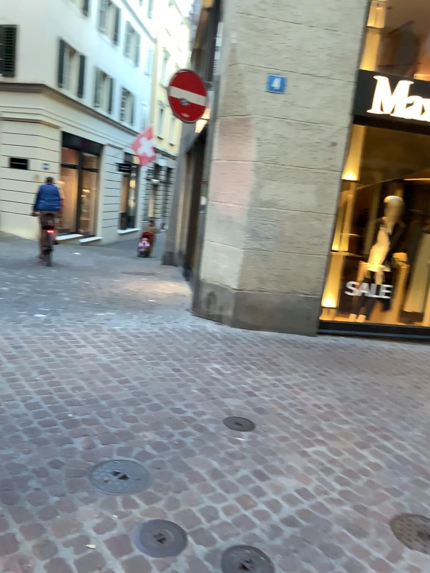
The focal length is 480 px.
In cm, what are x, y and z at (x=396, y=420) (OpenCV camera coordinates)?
(128, 99, 335)

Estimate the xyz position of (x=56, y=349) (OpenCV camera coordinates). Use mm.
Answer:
(-1208, 527, 3637)

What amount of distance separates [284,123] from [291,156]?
13.4 inches

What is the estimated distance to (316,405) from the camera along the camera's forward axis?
3.38m

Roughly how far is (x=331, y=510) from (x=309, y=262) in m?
3.05

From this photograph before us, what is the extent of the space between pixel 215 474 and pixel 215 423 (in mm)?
553

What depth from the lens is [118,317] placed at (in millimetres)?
4742

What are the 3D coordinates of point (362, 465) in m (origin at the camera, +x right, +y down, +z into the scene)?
(0.83, 1.03, 2.64)

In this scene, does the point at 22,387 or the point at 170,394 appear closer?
the point at 22,387

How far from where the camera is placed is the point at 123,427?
261 centimetres

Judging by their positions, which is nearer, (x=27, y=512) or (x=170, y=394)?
(x=27, y=512)

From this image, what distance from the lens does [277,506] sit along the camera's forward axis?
2.15 m

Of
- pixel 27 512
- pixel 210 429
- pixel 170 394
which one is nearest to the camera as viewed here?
pixel 27 512

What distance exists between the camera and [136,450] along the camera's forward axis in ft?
7.92

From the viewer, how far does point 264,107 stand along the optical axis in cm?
482

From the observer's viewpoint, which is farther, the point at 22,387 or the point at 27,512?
the point at 22,387

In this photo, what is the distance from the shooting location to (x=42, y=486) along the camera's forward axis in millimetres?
2020

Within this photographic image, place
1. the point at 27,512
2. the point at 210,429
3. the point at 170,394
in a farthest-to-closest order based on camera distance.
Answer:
the point at 170,394 → the point at 210,429 → the point at 27,512

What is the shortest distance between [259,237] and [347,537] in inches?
132

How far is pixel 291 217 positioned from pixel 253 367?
1697 millimetres

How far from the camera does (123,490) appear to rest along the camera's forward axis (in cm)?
208

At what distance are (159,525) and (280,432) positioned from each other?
1168 millimetres

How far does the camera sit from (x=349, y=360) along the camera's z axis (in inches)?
180
